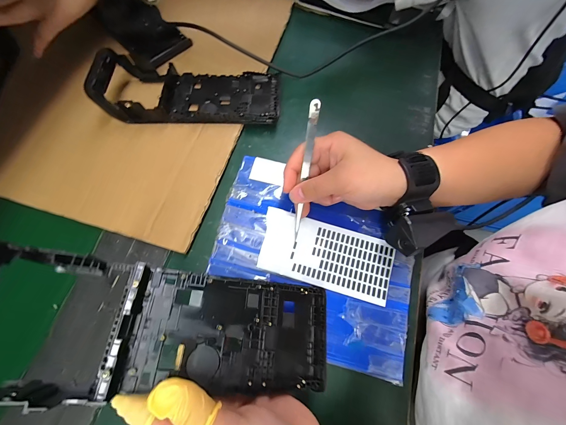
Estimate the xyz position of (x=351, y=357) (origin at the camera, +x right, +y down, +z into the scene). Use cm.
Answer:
(6.3, 13.4, 22.2)

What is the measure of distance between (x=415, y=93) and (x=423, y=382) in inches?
13.97

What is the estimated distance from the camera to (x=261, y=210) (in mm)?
263

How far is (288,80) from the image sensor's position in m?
0.319

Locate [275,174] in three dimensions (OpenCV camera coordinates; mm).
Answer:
(-9, -45, 282)

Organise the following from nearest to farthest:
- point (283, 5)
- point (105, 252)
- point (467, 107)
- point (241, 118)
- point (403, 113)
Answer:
point (105, 252) < point (241, 118) < point (403, 113) < point (283, 5) < point (467, 107)

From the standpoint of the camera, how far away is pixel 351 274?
0.243 metres

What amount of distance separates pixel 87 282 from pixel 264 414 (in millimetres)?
217

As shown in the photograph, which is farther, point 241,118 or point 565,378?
point 241,118

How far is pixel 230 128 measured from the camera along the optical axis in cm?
29.9

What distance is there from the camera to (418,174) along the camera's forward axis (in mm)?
214

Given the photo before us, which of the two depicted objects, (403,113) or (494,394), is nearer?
(494,394)

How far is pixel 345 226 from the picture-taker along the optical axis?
10.18 inches

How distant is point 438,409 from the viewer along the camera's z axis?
0.596 feet

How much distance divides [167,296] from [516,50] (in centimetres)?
62.7

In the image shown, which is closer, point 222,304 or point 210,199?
point 222,304

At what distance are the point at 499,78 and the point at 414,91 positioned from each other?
264 millimetres

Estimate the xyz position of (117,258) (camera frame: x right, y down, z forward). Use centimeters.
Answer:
(-17.2, 4.8, 24.7)

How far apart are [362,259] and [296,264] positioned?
6.9 cm

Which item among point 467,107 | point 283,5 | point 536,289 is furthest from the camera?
point 467,107

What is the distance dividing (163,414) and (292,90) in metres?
0.343

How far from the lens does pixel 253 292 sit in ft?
0.628

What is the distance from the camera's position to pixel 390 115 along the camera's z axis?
0.337m
